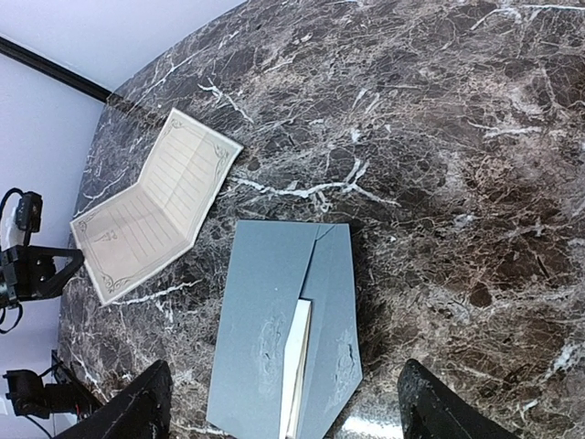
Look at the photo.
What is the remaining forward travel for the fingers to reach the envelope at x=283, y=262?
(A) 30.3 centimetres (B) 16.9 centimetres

(B) 16.9 centimetres

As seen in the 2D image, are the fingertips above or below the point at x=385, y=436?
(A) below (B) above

(B) above

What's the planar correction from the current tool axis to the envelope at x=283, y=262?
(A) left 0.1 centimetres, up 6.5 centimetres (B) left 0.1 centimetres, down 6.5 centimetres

(B) left 0.1 centimetres, down 6.5 centimetres

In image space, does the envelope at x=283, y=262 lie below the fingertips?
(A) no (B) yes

(A) no

